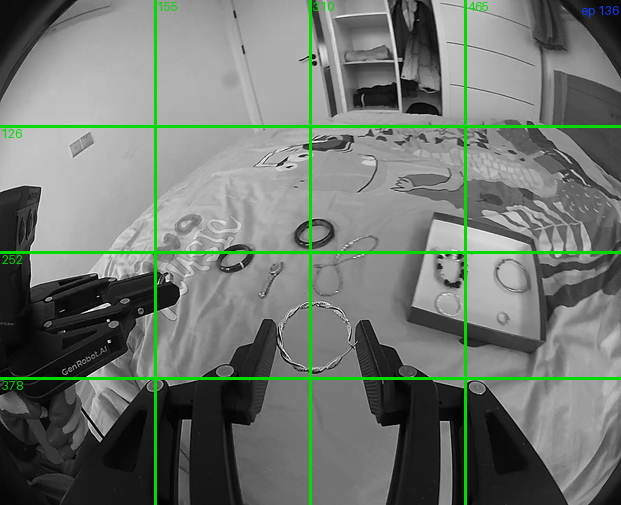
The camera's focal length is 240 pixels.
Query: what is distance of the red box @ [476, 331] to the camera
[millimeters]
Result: 236
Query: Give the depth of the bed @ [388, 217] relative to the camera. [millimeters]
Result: 442
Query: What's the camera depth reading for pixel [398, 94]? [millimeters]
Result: 1218
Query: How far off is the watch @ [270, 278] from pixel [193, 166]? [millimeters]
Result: 1790
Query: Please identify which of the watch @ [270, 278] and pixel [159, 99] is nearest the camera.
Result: watch @ [270, 278]
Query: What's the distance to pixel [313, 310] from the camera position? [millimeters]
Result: 335
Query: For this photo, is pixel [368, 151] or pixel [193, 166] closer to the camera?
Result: pixel [368, 151]
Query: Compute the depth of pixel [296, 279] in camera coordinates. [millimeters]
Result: 383
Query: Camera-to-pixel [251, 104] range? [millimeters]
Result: 2030
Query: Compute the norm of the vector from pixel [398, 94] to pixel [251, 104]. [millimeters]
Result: 1575
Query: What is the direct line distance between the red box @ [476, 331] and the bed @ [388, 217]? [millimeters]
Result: 273
